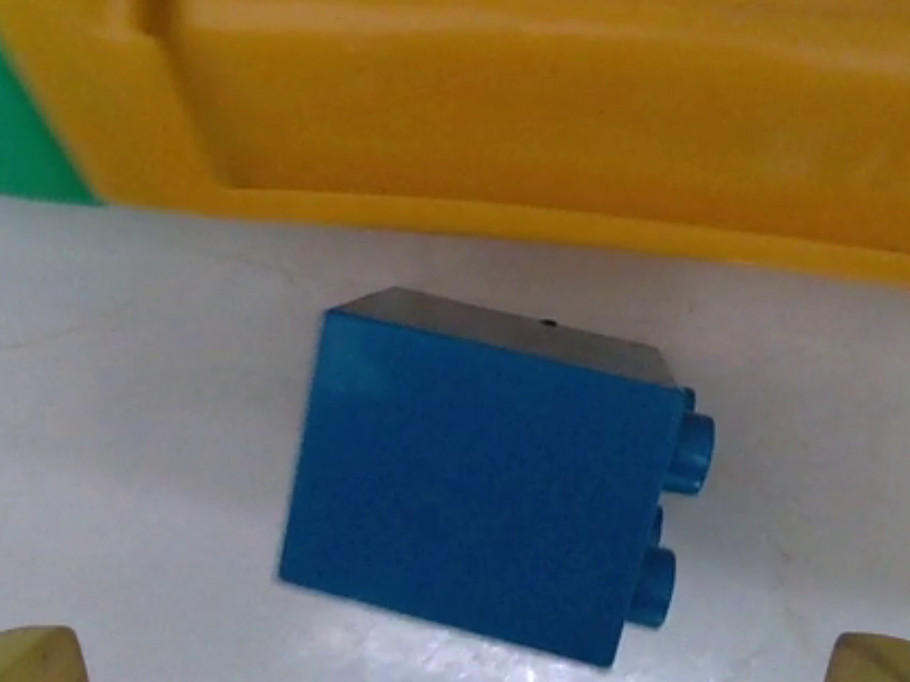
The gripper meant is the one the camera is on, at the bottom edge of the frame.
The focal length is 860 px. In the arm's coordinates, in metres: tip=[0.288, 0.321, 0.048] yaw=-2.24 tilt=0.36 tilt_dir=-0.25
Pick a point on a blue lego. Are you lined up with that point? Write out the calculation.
Blue lego: pixel (488, 455)
Going straight down, the gripper lands at: (488, 571)
Offset right in the picture ≈ 0.004 m
Offset up in the picture ≈ 0.025 m
Picture right, in the arm's axes = (cos(yaw), sin(yaw)) = (cos(-2.24), sin(-2.24)) = (-0.620, -0.784)
Picture up, in the arm's axes = (-sin(yaw), cos(yaw)) = (0.784, -0.620)
Move = offset right · picture right + offset up · picture up = 0.004 · (-0.620, -0.784) + 0.025 · (0.784, -0.620) = (0.017, -0.019) m
Target = tip + move = (0.288, 0.321) + (0.017, -0.019) = (0.305, 0.302) m
Distance to move = √(0.017² + (-0.019)²) = 0.025 m
Lined up (within 0.02 m)? 0.025 ≥ 0.02, so no
